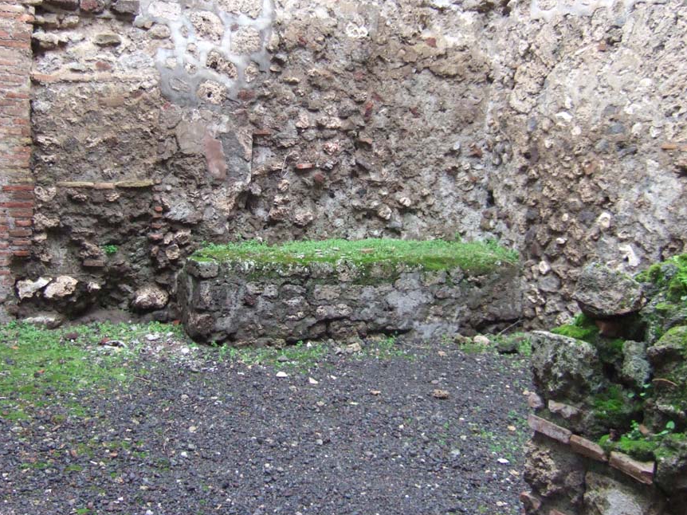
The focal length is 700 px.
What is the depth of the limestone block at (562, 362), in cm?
240.0
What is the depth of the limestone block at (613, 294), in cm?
242.0
